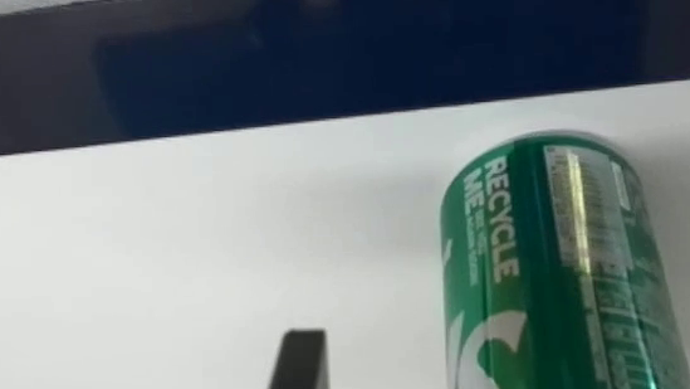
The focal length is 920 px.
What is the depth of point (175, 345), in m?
0.313
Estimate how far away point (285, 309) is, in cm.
29.9
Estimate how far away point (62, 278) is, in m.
0.288
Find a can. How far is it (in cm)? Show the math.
Position in the image: (557, 316)
Endpoints: (447, 357), (681, 343)
Size in the image = sqrt((681 - 447)^2 + (357 - 343)^2) = 234 px
Real size ≈ 5.4 cm
Depth = focal length * real size / size in the image = 920 * 5.4 / 234 = 21.2 cm
